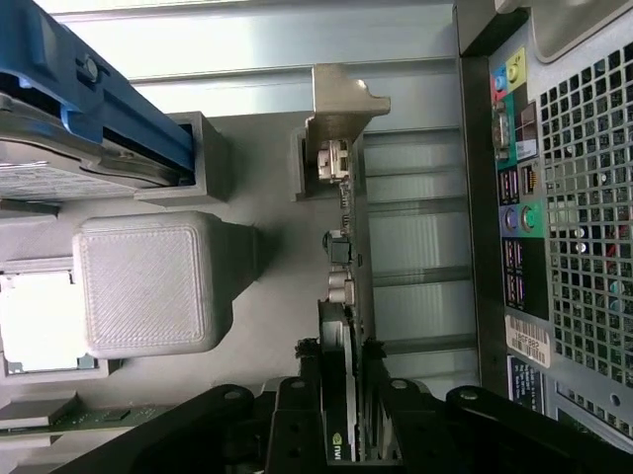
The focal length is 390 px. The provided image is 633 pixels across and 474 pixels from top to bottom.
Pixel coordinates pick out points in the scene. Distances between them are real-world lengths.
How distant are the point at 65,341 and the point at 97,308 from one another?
15.5cm

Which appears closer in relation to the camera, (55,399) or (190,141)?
(190,141)

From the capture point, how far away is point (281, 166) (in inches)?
8.45

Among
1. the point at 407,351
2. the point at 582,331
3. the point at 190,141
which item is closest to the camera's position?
the point at 582,331

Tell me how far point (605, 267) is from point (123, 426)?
0.727ft

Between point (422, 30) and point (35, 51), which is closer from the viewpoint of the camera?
point (35, 51)

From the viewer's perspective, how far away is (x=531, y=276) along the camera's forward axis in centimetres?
18.2

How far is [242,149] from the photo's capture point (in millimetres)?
214

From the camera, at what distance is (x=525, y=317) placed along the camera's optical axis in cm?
19.0

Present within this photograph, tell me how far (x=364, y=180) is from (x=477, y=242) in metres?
0.069

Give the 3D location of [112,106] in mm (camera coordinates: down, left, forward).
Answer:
(-36, 54, 102)

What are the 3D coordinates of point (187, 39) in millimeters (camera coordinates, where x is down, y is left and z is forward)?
(-114, 72, 218)

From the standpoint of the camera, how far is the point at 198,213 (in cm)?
7.9

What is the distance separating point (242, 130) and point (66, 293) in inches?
4.93

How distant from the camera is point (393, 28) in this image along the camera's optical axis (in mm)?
218

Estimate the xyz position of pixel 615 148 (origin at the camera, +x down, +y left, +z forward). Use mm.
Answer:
(-31, -99, 127)

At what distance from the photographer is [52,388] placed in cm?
21.1

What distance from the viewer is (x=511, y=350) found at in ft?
0.673

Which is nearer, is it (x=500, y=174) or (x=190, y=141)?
(x=190, y=141)

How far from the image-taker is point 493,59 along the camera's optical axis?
200mm

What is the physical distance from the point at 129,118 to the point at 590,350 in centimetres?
18.1

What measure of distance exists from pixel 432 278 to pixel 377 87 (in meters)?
0.113

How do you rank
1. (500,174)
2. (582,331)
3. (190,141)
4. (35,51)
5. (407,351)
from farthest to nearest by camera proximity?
1. (407,351)
2. (500,174)
3. (190,141)
4. (582,331)
5. (35,51)
